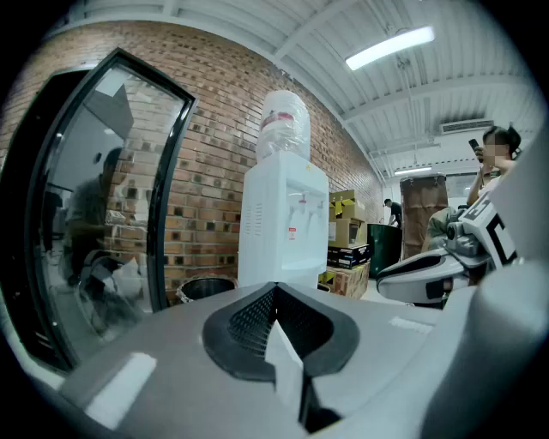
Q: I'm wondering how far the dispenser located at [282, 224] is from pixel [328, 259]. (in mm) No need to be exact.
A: ~809 millimeters
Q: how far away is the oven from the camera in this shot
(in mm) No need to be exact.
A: no oven visible
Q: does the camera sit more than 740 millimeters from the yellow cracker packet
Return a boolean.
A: yellow cracker packet not visible
